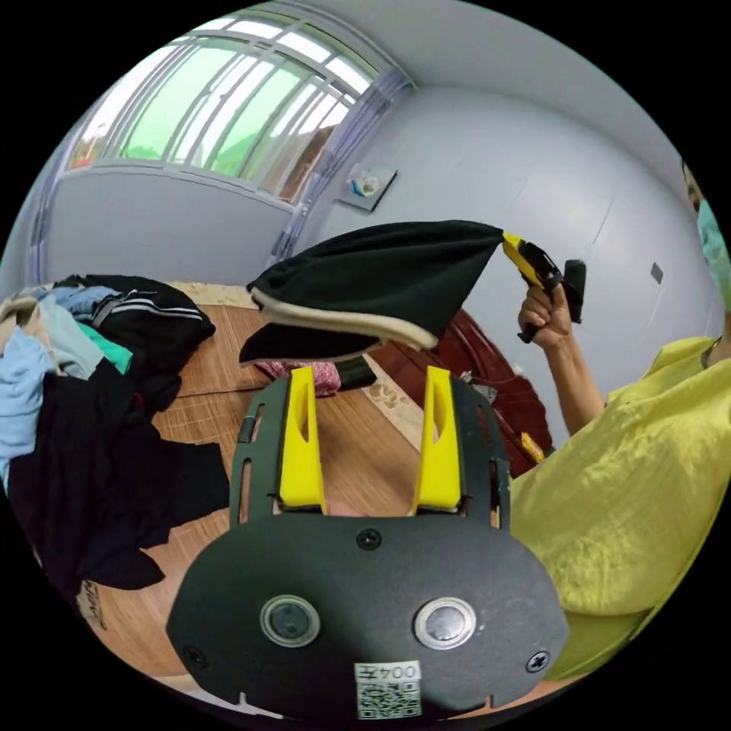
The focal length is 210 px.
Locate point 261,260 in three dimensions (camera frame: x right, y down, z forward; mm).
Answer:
(-1347, -1397, 2285)

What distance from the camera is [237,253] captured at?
2.030 m

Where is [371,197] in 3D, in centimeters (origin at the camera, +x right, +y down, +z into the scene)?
(2.6, -190.8, 188.8)

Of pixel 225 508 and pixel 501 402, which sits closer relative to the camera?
pixel 225 508

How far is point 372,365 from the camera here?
1.369 m

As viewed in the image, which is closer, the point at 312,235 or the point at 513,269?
the point at 513,269

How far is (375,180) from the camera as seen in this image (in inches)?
72.75

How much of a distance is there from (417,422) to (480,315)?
854 millimetres

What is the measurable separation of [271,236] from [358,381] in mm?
2241

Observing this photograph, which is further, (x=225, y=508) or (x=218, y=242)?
(x=218, y=242)

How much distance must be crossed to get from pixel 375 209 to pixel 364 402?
6.713 feet

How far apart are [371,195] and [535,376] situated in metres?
2.357

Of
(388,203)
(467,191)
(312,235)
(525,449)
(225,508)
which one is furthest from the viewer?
(312,235)

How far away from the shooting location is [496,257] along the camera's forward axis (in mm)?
1231

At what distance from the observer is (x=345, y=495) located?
25.98 inches

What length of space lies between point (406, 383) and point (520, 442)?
78.5cm

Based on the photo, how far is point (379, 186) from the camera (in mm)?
1824

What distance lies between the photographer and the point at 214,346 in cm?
83.6

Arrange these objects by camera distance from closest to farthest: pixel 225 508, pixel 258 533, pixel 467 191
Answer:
1. pixel 258 533
2. pixel 225 508
3. pixel 467 191

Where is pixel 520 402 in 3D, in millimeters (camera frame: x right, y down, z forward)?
(928, 185, 1113)

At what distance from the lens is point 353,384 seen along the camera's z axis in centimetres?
119.4

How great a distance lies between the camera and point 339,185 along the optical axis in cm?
210.6

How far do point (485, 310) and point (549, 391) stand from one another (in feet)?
2.292
